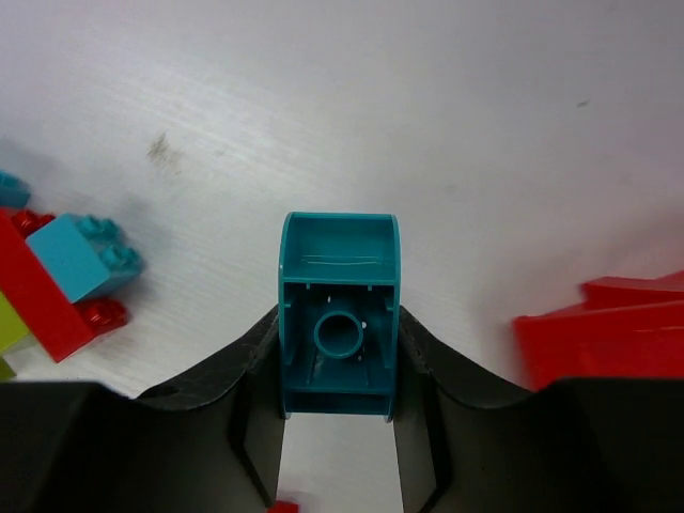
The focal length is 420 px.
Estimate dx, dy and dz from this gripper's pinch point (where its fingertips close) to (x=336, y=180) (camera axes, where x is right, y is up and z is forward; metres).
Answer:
(-0.001, 0.056, 0.052)

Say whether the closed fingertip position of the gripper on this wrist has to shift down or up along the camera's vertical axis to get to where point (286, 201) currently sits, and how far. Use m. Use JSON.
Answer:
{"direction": "up", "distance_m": 0.046}

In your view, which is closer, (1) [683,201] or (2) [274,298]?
(2) [274,298]

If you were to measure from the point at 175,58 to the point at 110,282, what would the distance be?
107 millimetres

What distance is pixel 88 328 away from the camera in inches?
6.33

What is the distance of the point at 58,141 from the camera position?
0.190m

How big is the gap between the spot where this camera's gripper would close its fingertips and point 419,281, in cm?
6.9

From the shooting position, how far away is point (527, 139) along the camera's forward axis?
0.691 feet

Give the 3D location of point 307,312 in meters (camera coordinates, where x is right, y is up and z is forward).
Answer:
(-0.009, -0.017, 0.124)

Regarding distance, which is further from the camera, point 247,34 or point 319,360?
point 247,34

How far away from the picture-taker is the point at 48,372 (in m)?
0.189

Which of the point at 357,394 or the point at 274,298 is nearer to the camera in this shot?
the point at 357,394

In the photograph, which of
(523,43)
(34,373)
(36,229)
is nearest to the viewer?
(36,229)

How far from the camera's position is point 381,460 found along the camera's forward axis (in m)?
0.203

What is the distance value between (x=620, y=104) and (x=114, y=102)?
25.0cm

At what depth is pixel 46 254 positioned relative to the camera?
159 mm

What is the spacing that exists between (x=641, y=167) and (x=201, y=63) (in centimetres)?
22.7

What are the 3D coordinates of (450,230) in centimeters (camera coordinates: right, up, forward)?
(5.5, 1.2, 20.7)

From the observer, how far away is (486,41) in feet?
0.685

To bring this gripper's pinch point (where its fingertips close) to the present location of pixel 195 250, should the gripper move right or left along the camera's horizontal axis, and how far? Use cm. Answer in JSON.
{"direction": "left", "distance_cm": 6.7}

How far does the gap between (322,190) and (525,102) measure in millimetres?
112

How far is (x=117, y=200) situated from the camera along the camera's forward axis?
192 millimetres

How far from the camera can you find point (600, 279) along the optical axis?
0.699ft

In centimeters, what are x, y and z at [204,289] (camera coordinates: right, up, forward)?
(-6.2, -1.6, 19.6)

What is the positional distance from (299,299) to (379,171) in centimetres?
10.4

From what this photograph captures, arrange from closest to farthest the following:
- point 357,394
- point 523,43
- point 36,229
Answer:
point 357,394 < point 36,229 < point 523,43
